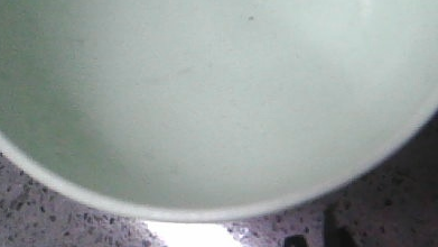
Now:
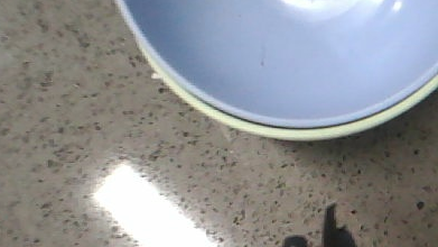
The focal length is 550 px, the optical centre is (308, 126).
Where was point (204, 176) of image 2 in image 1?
[85, 236]
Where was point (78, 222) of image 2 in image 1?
out of view
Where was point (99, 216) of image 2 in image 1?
out of view
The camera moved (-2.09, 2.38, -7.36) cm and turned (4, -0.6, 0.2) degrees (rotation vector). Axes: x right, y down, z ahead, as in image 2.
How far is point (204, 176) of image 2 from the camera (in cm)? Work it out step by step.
In image 1: (85, 236)
Lens distortion: small
Corrected for the turn = (85, 236) rotated by (-4, 0.6, -0.2) degrees = (88, 277)
Shift in x = 88 − 204 = -116 px
Pixels from centre = 88 − 308 = -220 px
Depth = (focal length × move right − pixels from centre × move ahead) ÷ shift = (550 × (-2.09) − (-220) × (-7.36)) ÷ (-116) = (-1149.5 − 1619.2) ÷ (-116) = -2768.7 ÷ (-116) = 23.9 cm
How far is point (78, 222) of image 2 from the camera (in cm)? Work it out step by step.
In image 1: out of view, so can't triangulate
Depth ≈ 24.3 cm
